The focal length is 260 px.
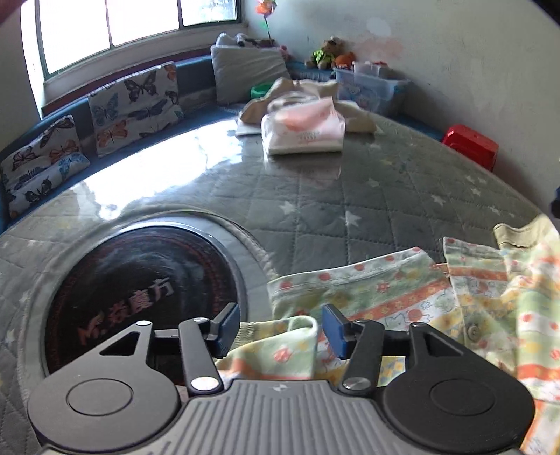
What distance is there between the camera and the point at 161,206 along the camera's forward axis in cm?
30.6

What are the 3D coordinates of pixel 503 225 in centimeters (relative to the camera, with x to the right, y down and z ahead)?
(28.8, -2.5, 24.5)

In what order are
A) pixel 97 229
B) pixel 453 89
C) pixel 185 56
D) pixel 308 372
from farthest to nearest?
pixel 185 56 → pixel 453 89 → pixel 97 229 → pixel 308 372

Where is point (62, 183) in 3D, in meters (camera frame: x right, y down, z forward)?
(-1.217, -0.344, 1.026)

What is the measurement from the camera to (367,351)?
75 millimetres

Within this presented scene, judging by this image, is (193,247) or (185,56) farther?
(185,56)

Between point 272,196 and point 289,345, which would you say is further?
point 272,196

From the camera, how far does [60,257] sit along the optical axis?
24.9 centimetres

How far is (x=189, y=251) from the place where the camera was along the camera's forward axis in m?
0.256

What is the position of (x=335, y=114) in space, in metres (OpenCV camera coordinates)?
(0.080, -0.194, 0.345)

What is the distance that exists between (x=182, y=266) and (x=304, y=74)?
6.378 feet

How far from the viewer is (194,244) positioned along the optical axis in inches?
10.31

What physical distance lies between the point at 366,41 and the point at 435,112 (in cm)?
69.2

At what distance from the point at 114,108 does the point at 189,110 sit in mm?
541

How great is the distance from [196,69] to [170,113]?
1.355 feet

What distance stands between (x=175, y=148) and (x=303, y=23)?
2051 millimetres

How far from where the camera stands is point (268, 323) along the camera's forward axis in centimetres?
17.8

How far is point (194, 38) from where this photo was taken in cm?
180.4

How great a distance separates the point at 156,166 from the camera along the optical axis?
1.256 ft

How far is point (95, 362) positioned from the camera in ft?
0.197

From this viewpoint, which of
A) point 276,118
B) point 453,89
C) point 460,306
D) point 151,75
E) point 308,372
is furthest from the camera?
point 151,75

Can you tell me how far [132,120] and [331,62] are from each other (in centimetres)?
144.2

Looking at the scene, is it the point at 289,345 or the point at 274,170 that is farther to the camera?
the point at 274,170
